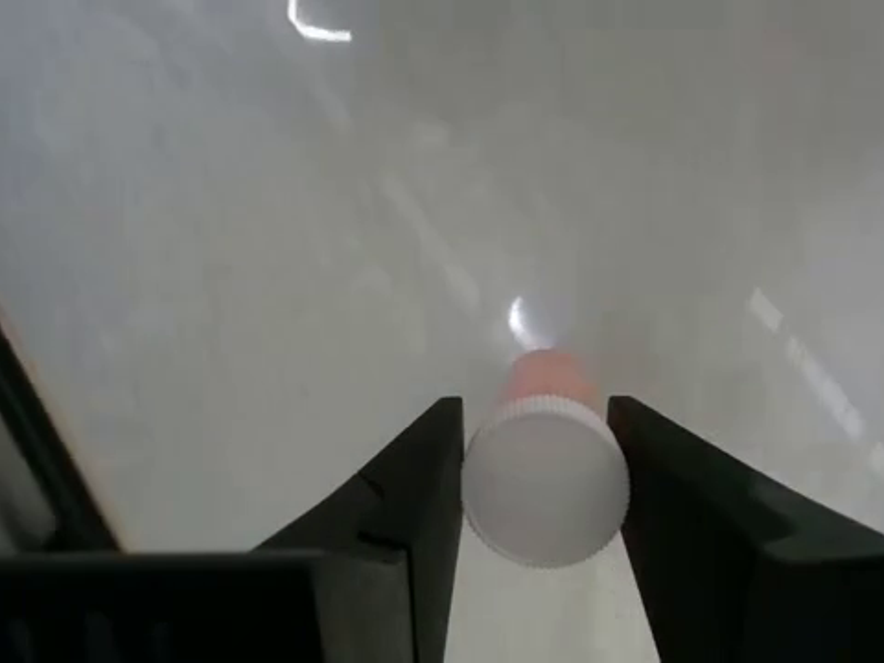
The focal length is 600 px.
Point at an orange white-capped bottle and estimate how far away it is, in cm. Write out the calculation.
Position in the image: (546, 483)
Edge pixels: (484, 426), (627, 506)
Apparent size = sqrt((627 - 484)^2 + (506 - 426)^2) = 164 px
Physical size ≈ 2.4 cm
Distance from the camera = focal length * physical size / apparent size = 600 * 2.4 / 164 = 8.8 cm
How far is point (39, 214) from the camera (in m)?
0.260
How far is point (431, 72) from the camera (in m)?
0.217
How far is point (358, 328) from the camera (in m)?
0.218
